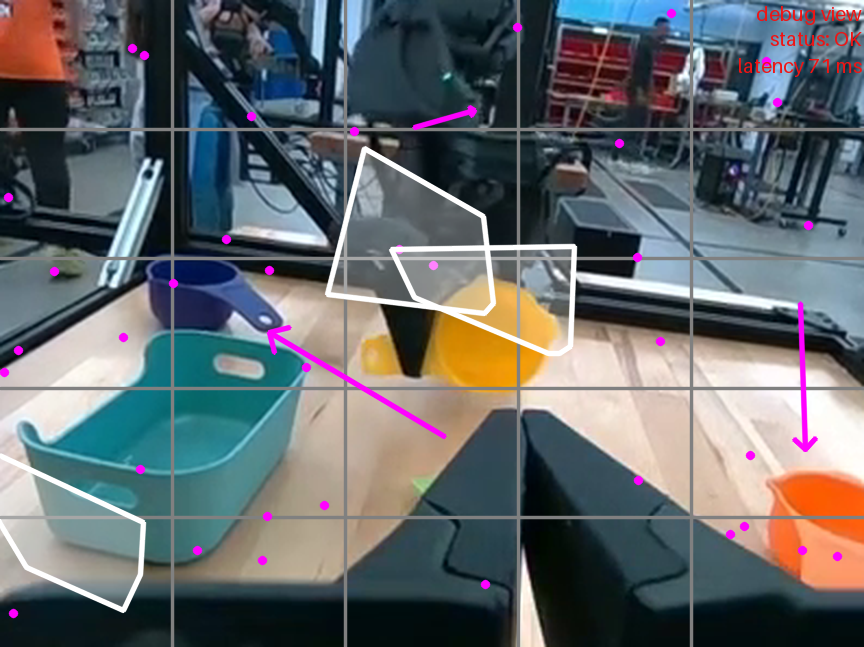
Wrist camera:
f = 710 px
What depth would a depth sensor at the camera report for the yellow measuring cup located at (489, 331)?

around 49.0cm

